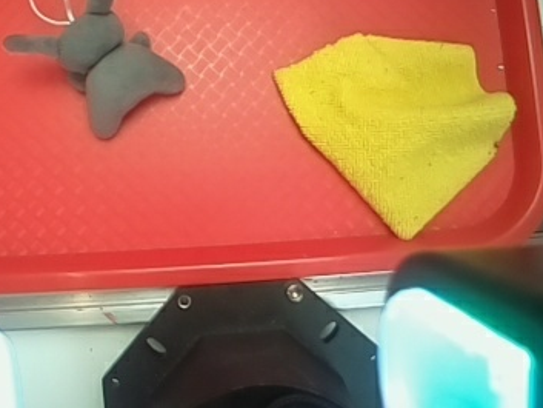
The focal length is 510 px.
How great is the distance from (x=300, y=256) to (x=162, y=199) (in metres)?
0.08

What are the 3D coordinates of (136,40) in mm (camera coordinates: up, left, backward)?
(90, 74, -268)

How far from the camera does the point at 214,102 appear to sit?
28.8 centimetres

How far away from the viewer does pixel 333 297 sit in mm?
305

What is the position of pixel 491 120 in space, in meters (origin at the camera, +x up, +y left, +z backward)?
(0.044, -0.117, -0.278)

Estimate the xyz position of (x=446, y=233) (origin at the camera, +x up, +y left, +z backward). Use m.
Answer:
(-0.017, -0.102, -0.310)

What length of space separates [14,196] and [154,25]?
0.419ft

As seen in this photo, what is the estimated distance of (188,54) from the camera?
0.28m

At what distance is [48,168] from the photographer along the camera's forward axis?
0.28 m

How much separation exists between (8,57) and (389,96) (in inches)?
8.69

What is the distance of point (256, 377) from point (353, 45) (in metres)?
0.18

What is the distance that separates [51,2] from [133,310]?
7.29 inches

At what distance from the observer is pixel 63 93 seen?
0.904 ft

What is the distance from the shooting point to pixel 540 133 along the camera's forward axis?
1.003 ft

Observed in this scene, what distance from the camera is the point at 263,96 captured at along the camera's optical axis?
0.29 m

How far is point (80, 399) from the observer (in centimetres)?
28.8

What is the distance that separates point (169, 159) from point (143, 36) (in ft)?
0.23

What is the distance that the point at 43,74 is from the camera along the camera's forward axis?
0.27 m
